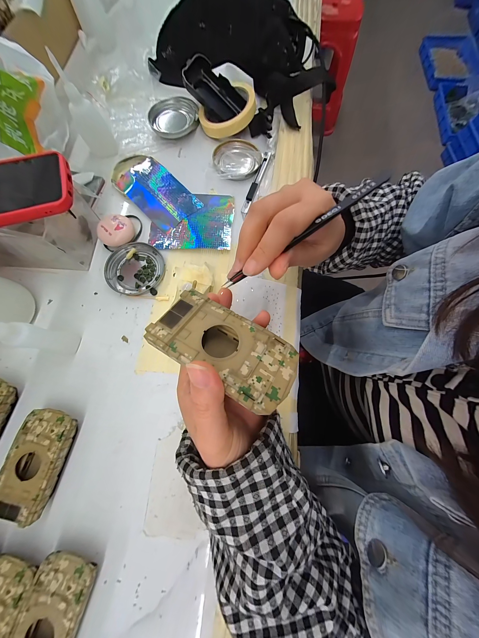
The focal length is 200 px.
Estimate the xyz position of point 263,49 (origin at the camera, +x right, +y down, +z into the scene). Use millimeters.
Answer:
(42, -473, 353)

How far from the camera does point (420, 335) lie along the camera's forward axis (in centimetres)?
19.4

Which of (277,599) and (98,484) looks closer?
(277,599)

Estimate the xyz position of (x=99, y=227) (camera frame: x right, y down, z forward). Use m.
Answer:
(-0.192, -0.126, 0.277)

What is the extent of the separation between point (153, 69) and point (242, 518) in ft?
2.19

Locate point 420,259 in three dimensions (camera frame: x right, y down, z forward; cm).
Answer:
(17.9, -5.9, 19.8)

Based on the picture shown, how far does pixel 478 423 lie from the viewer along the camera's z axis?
0.14m

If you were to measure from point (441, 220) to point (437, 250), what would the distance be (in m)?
0.06

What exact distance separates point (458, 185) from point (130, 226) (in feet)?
1.22

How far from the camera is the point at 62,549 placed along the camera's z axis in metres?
0.20

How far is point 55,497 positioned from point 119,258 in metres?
0.29

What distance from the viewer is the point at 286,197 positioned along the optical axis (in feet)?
0.48

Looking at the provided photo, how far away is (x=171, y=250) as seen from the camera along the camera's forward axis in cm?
29.2

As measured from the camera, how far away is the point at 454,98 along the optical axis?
59.68 inches

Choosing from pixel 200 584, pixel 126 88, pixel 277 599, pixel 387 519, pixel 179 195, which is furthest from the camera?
pixel 126 88

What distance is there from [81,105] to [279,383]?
1.480ft

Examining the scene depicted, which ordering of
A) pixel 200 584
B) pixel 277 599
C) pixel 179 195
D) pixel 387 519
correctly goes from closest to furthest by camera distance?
pixel 277 599 < pixel 387 519 < pixel 200 584 < pixel 179 195

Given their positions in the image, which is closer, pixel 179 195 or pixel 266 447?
pixel 266 447

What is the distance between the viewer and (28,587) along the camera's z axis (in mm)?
180

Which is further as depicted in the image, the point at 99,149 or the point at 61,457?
the point at 99,149

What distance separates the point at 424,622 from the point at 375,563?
0.04 m

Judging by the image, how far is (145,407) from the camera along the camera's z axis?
0.789 feet

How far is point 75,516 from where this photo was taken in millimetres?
208
